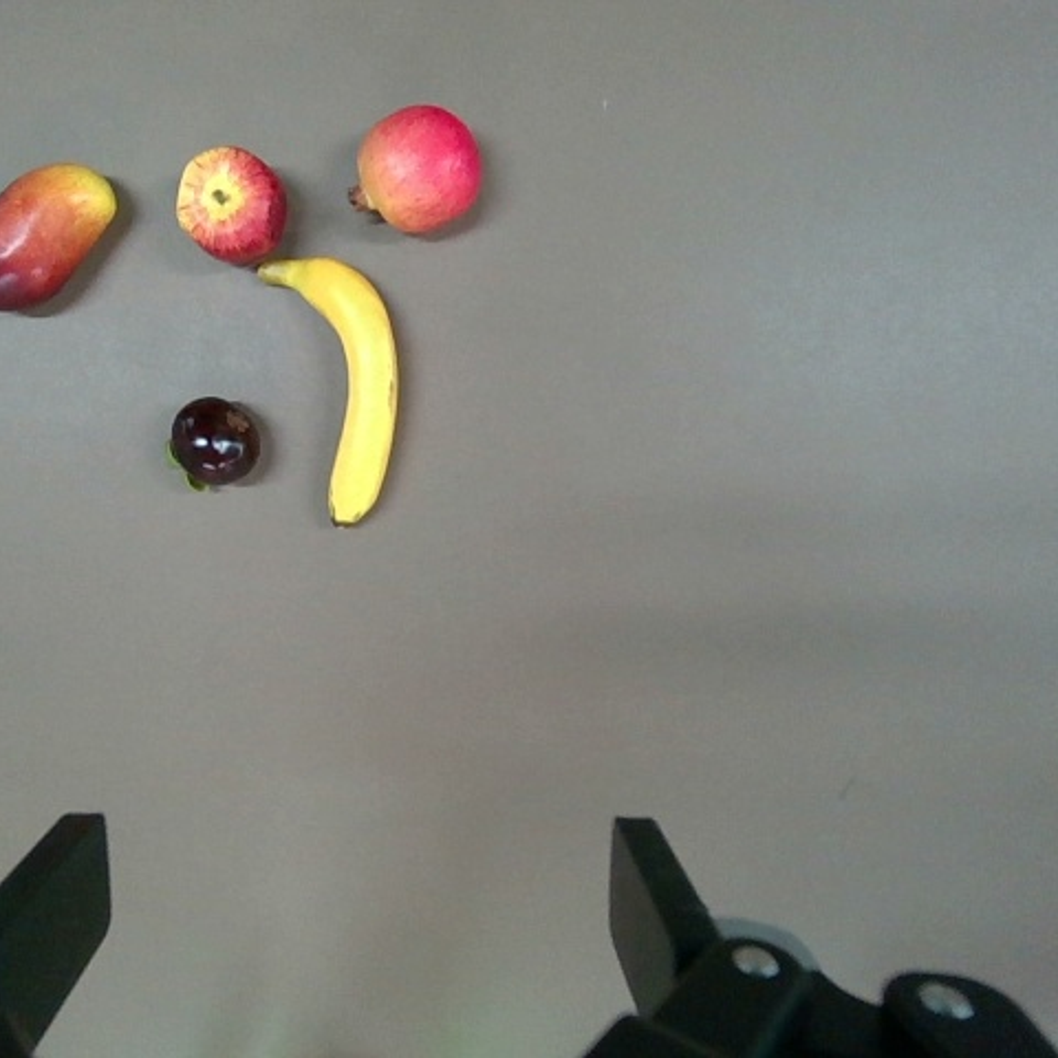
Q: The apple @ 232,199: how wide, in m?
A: 0.070 metres
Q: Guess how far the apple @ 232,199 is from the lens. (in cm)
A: 53.4 centimetres
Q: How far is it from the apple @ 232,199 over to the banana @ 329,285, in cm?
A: 8.1 centimetres
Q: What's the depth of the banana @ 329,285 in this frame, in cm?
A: 57.1 centimetres
